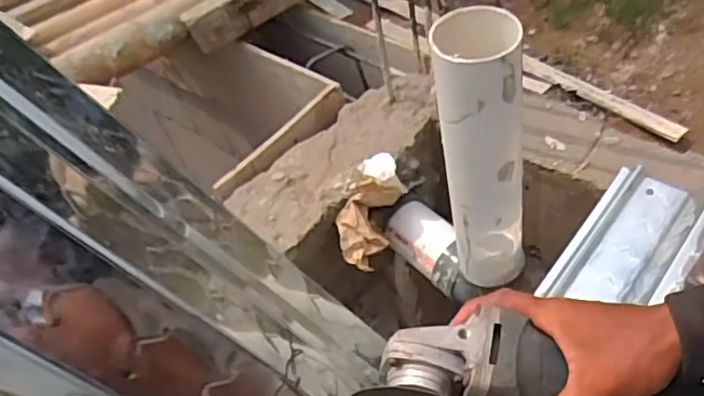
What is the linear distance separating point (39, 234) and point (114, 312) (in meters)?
0.050

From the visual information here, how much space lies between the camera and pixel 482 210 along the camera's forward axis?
2.011 feet

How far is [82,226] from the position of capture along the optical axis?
1.110 ft

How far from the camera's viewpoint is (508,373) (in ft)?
1.204

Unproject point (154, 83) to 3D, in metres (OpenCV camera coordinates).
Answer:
(-0.424, -0.250, 1.560)

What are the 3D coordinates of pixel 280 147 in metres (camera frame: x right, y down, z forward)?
(-0.088, -0.065, 0.887)

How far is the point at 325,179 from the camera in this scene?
83.5cm

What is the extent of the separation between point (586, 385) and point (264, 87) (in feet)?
2.835

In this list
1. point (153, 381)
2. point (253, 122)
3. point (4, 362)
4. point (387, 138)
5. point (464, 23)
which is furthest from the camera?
point (253, 122)

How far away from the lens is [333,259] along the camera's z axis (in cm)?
90.6

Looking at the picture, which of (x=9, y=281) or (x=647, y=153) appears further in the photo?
(x=647, y=153)

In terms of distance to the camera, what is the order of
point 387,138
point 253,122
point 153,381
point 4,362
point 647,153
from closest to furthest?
point 4,362 → point 153,381 → point 647,153 → point 387,138 → point 253,122

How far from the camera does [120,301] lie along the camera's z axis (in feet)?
1.117

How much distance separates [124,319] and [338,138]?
0.560 metres

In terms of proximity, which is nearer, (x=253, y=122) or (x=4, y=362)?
(x=4, y=362)

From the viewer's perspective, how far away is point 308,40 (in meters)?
1.067

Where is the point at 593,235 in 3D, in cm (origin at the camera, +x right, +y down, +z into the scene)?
(27.3, 4.1, 67.5)

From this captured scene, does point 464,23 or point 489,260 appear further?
point 489,260

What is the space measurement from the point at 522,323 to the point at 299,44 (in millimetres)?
775

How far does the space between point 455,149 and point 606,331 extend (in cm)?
24.5

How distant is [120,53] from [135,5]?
0.084m

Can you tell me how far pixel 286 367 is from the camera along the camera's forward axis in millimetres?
388

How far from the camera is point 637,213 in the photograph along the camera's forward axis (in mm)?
686
